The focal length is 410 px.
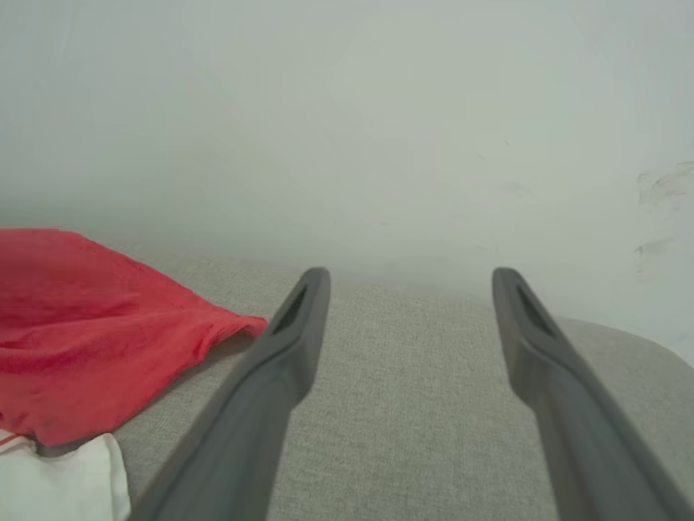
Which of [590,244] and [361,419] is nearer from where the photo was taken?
[361,419]

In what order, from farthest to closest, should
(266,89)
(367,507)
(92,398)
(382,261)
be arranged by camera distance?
1. (382,261)
2. (266,89)
3. (92,398)
4. (367,507)

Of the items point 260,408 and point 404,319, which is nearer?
point 260,408

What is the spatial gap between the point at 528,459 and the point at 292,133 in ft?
1.45

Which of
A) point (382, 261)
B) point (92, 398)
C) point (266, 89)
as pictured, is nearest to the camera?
point (92, 398)

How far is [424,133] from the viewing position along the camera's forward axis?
0.49 meters

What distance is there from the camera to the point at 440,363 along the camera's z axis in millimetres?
318

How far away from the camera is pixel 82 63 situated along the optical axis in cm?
54.6

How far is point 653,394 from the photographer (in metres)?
0.31

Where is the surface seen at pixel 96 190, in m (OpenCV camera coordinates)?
(-0.361, -0.103, 0.643)

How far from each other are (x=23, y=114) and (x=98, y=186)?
0.13m

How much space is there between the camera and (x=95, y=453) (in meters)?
0.24

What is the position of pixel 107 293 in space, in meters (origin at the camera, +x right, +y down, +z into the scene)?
(-0.174, 0.024, 0.325)

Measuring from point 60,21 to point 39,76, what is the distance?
85 mm

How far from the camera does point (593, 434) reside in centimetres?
5.9

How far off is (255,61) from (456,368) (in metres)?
0.41

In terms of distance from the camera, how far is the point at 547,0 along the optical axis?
390 mm

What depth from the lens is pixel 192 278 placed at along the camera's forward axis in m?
0.40

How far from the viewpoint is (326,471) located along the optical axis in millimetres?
239

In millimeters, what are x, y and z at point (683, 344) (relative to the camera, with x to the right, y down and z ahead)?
(526, 133, 561)

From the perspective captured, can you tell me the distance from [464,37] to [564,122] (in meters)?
0.15

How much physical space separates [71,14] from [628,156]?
0.69m

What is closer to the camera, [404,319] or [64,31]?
[404,319]
